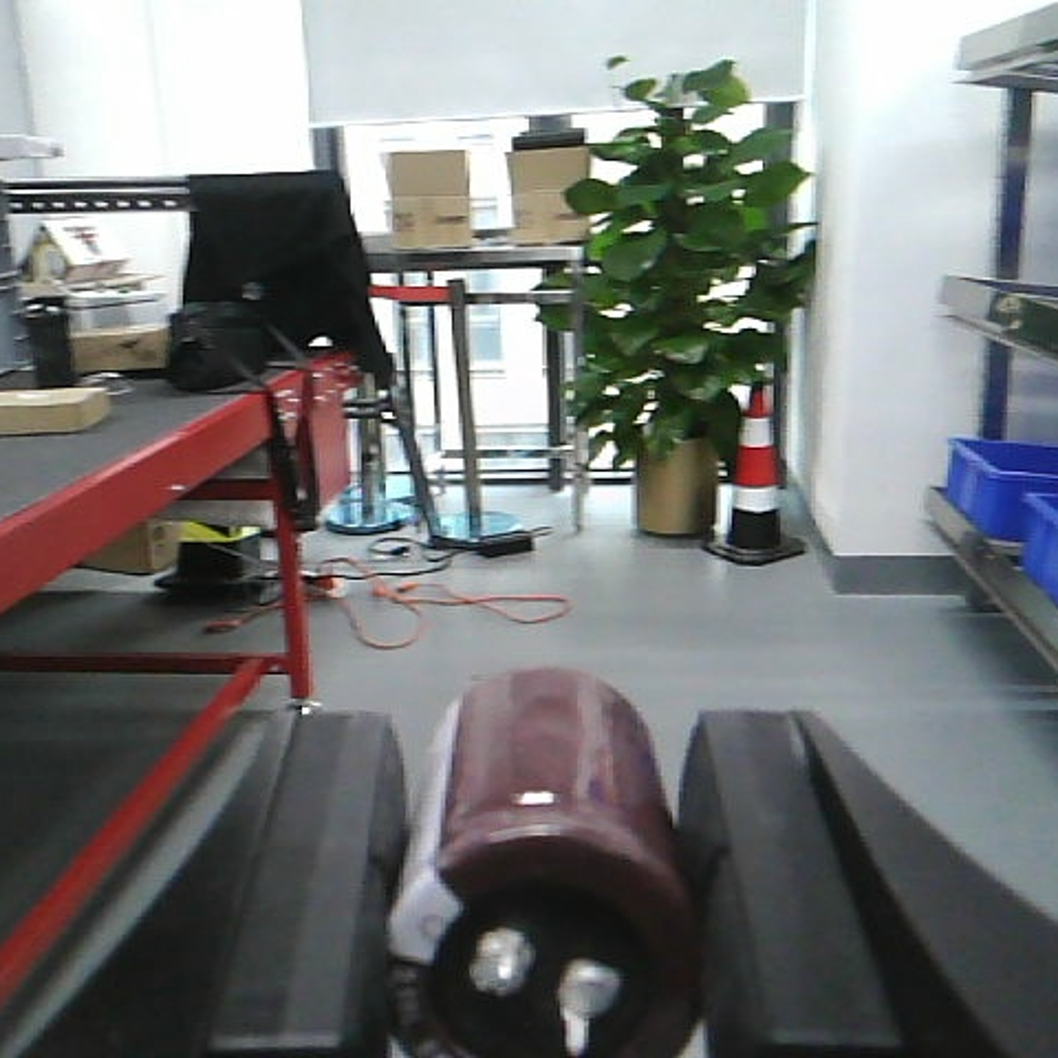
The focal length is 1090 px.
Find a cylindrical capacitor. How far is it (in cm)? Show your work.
Location: (545, 942)
Endpoints: (406, 862), (675, 862)
Apparent size = 675 - 406 = 269 px
Real size ≈ 2.3 cm
Distance from the camera = focal length * real size / apparent size = 1090 * 2.3 / 269 = 9.3 cm
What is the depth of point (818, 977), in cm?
7.7
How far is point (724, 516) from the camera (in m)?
3.299
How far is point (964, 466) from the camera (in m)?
2.465
